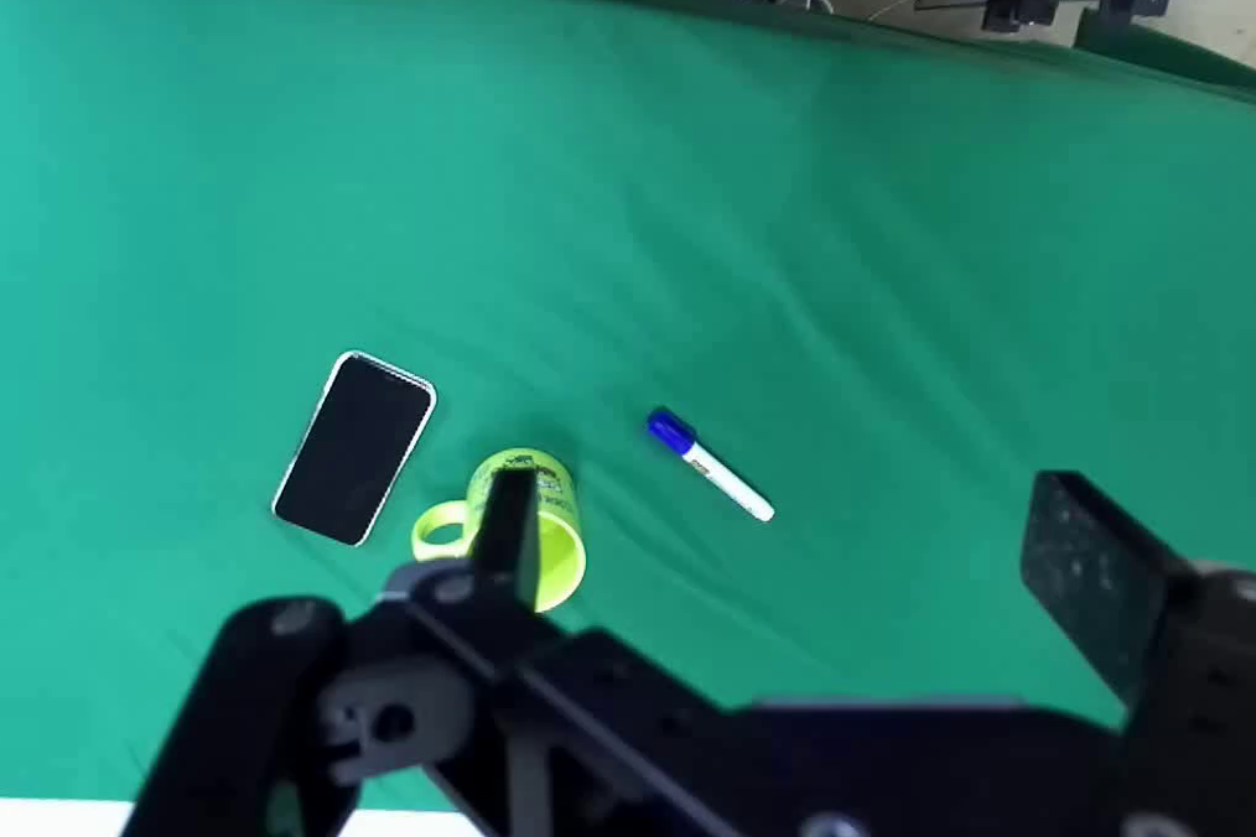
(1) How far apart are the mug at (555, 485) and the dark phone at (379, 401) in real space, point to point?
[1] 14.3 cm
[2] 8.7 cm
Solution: 1
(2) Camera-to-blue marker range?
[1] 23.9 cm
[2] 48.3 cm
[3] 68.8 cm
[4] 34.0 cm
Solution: 3
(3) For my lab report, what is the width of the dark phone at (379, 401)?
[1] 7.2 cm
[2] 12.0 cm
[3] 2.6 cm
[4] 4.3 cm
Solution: 1
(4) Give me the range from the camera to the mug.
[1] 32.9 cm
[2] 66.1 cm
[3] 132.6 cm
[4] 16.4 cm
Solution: 2
